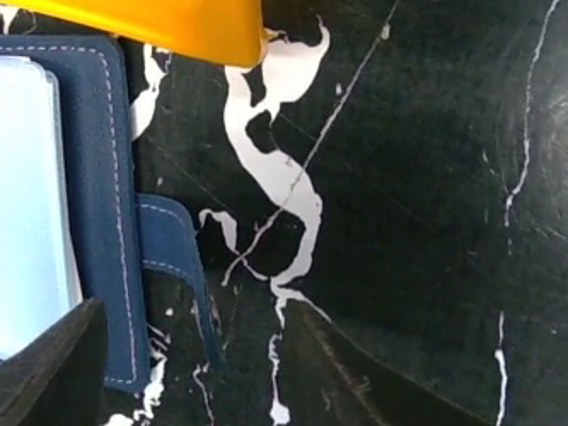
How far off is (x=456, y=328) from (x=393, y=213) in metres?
0.033

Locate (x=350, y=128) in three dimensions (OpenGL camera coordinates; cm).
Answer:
(1.4, 1.9, -15.3)

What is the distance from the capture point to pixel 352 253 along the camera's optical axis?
0.541 feet

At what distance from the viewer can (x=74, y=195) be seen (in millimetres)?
171

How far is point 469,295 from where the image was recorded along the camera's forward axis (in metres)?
0.162

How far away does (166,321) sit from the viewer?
18.9 centimetres

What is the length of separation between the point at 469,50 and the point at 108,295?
110 millimetres

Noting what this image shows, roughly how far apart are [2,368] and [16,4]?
71mm

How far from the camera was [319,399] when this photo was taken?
110 millimetres

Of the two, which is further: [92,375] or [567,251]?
[567,251]

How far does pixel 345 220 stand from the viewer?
16.2cm

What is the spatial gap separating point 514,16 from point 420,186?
0.040m

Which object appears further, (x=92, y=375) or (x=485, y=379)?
(x=485, y=379)

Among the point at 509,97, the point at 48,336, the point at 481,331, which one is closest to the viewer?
the point at 48,336

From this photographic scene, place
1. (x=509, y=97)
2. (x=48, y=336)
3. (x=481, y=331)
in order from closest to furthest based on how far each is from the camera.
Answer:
(x=48, y=336) → (x=509, y=97) → (x=481, y=331)

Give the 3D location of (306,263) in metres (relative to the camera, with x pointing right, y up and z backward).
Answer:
(0.005, -0.013, -0.169)

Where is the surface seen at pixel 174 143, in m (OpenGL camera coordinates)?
(-0.027, 0.017, -0.166)

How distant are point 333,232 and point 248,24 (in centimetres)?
6.8

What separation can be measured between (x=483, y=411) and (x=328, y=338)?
0.072 meters

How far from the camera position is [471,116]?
0.477ft

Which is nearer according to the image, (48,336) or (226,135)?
(48,336)

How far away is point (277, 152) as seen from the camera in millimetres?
160

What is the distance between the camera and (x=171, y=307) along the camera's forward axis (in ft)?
0.611
